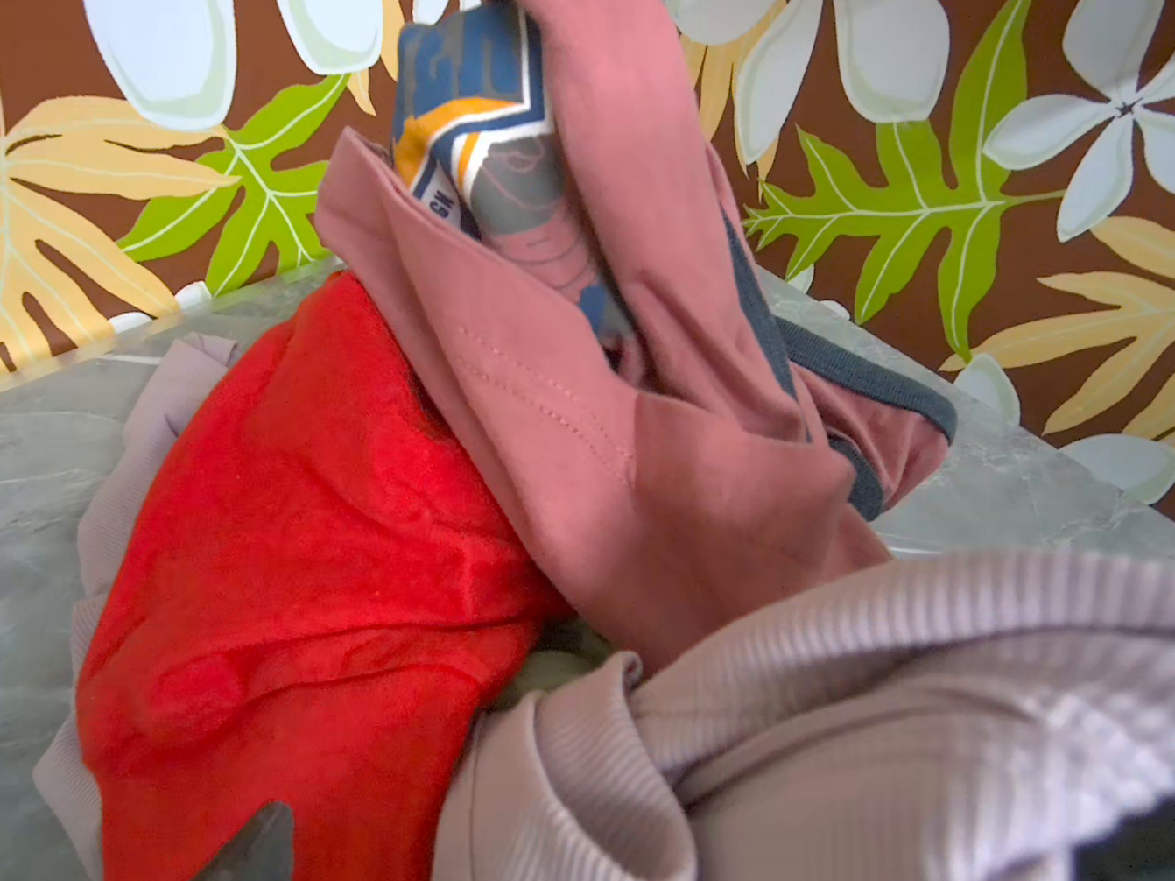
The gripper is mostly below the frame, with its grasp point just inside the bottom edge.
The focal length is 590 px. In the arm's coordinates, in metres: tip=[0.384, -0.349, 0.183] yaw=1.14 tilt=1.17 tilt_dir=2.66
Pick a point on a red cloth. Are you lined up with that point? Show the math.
Red cloth: at (332, 603)
Where the gripper would land if lowered straight down: (514, 845)
Gap right in the image ≈ -0.039 m
Gap up in the image ≈ 0.052 m
Image right, in the arm's axes = (cos(yaw), sin(yaw)) = (cos(1.14), sin(1.14)) = (0.418, 0.909)
Image up, in the arm's axes = (-sin(yaw), cos(yaw)) = (-0.909, 0.418)
Move = gap right × image right + gap up × image up = -0.039 × (0.418, 0.909) + 0.052 × (-0.909, 0.418) = (-0.064, -0.014) m
Target = tip + move = (0.384, -0.349) + (-0.064, -0.014) = (0.320, -0.363) m
Distance to move = √((-0.064)² + (-0.014)²) = 0.066 m
Lined up (within 0.02 m)? 0.066 ≥ 0.02, so no
